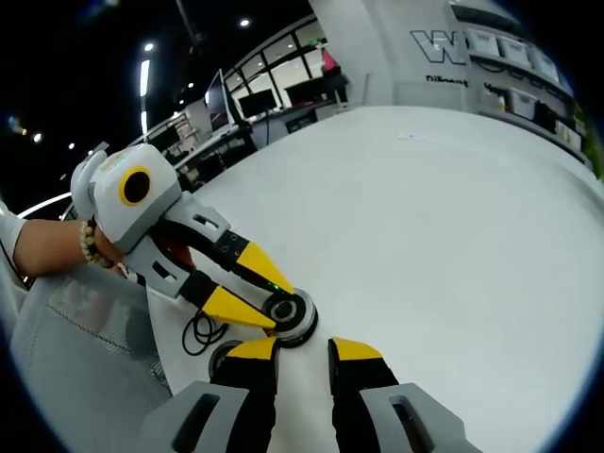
Operator: Which has the larger depth value, point x=446, y=370 or point x=293, y=159?
Robot: point x=293, y=159
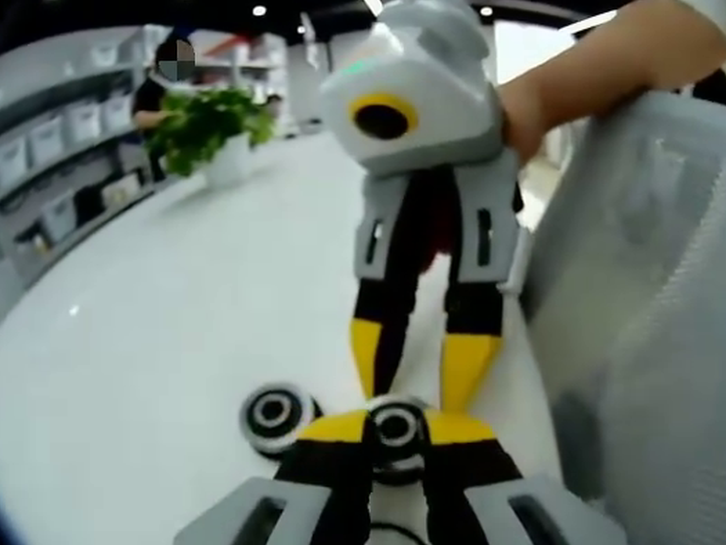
Operator: Which has the larger depth value, point x=535, y=49 or point x=180, y=259?
Robot: point x=535, y=49
